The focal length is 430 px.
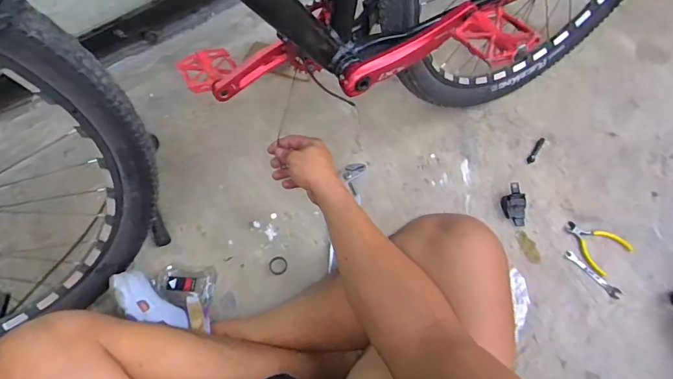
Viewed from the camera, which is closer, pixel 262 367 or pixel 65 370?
pixel 65 370

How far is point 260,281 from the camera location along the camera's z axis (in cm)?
80.8

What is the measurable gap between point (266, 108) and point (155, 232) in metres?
0.35

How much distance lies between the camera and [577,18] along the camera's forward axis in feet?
3.19

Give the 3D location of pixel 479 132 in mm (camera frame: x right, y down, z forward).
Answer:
(315, -126, 949)

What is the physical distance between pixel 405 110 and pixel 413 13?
0.34 m

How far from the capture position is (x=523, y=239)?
33.58 inches

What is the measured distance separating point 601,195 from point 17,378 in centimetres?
104.4

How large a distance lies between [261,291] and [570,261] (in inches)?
23.38

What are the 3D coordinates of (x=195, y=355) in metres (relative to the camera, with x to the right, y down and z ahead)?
(-0.191, 0.224, 0.582)

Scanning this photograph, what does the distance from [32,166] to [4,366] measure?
545mm

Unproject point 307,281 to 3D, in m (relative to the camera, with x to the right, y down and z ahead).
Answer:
(-0.054, 0.172, 0.809)

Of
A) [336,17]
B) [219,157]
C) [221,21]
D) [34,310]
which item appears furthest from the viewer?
[221,21]

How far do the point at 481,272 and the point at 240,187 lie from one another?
1.711 feet

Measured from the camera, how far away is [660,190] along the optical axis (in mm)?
917

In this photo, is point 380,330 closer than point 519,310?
Yes

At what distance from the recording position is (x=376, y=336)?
1.659 feet

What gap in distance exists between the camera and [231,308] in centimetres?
78.2

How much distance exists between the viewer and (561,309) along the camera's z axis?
788 mm

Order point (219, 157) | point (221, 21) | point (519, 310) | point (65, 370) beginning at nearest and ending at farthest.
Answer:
1. point (65, 370)
2. point (519, 310)
3. point (219, 157)
4. point (221, 21)

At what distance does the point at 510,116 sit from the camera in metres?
0.98

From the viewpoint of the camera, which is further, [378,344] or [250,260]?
[250,260]

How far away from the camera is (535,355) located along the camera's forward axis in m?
0.77
